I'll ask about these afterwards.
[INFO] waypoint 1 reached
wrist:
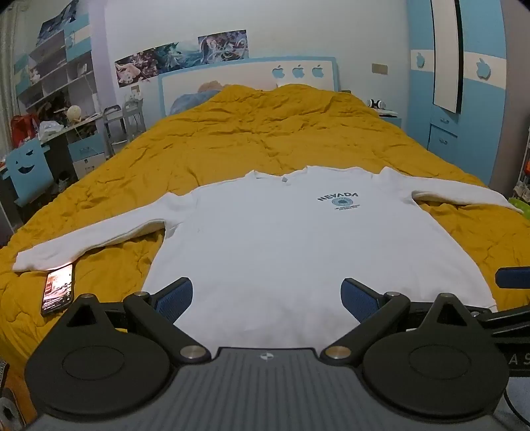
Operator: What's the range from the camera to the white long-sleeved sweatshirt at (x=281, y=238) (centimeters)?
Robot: 41.2 centimeters
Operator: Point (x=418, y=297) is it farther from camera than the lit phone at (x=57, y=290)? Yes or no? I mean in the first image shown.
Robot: no
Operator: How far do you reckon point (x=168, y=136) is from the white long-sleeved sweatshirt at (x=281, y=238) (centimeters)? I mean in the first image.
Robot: 109.6 centimeters
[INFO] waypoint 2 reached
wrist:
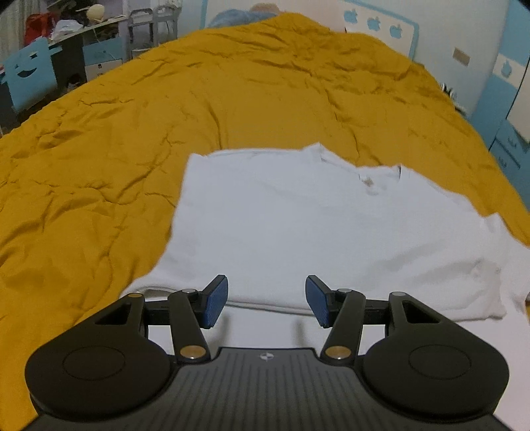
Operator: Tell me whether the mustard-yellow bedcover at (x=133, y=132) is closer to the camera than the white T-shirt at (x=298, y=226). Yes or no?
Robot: no
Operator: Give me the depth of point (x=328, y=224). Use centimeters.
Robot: 28.3 centimeters
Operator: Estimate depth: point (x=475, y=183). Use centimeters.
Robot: 42.0 centimeters
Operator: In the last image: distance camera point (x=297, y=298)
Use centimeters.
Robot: 21.0 centimeters
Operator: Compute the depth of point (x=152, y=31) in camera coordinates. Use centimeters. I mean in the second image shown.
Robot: 123.4 centimeters
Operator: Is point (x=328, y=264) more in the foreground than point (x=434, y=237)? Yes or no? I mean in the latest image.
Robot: yes
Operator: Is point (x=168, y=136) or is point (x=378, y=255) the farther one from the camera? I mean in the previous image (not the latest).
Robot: point (x=168, y=136)
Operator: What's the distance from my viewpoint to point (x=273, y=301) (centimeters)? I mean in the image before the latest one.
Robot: 28.5 centimeters
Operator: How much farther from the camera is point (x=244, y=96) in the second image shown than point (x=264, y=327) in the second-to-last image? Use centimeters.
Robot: 28.8 centimeters
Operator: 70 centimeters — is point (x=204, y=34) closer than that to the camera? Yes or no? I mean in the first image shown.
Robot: no
